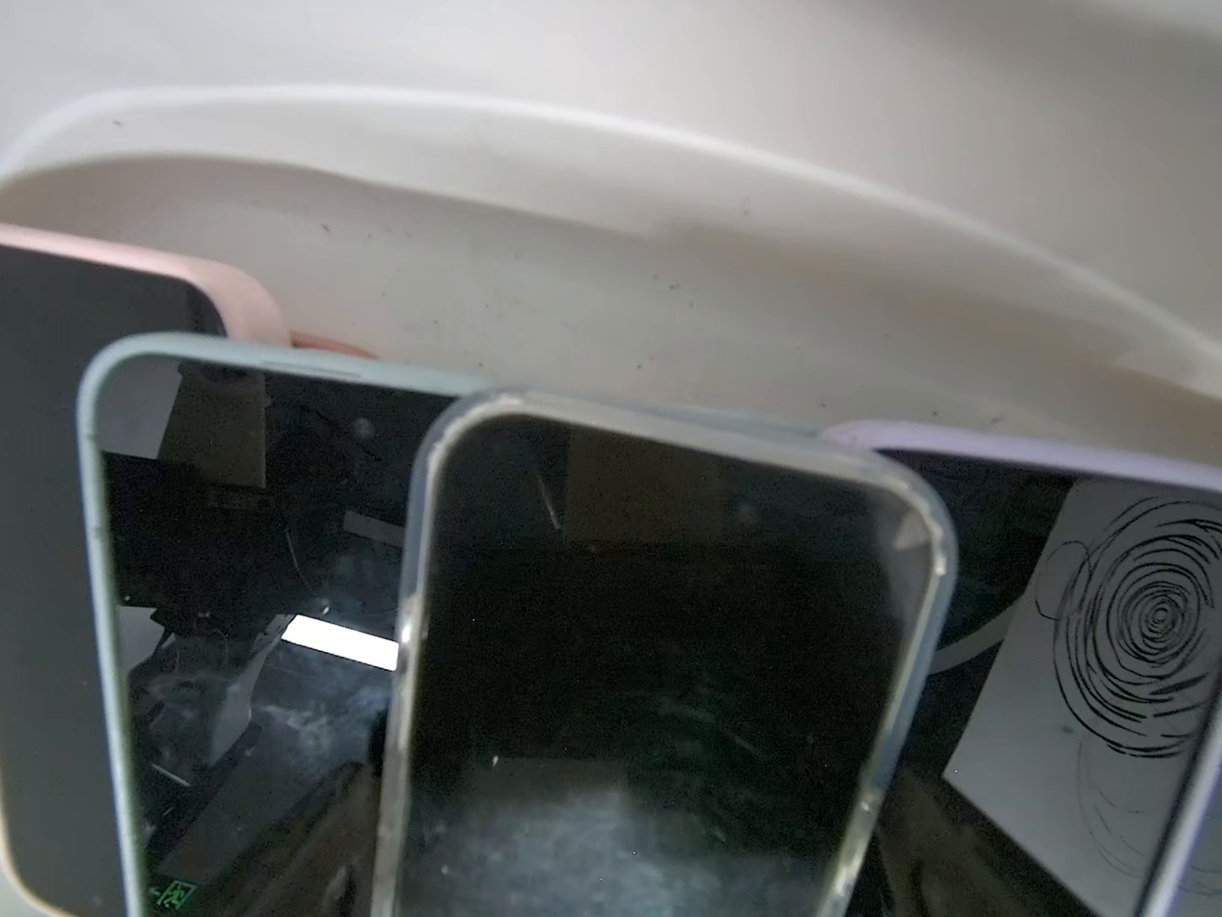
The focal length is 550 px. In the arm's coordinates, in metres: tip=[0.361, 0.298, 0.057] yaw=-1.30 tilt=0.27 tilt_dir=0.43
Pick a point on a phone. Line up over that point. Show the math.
Phone: pixel (32, 298)
Where the gripper would land: (636, 787)
Gap right in the picture: about -0.109 m
Gap up in the picture: about 0.077 m
Picture right, in the arm's axes = (cos(yaw), sin(yaw)) = (cos(-1.30), sin(-1.30)) = (0.267, -0.964)
Picture up, in the arm's axes = (-sin(yaw), cos(yaw)) = (0.964, 0.267)
Move = gap right * picture right + gap up * picture up = -0.109 * (0.267, -0.964) + 0.077 * (0.964, 0.267) = (0.045, 0.126) m
New position = tip + move = (0.361, 0.298) + (0.045, 0.126) = (0.406, 0.424) m
Length of the move = sqrt(0.045^2 + 0.126^2) = 0.134 m
Lined up to begin with (within 0.02 m)? 0.134 >= 0.02, so no
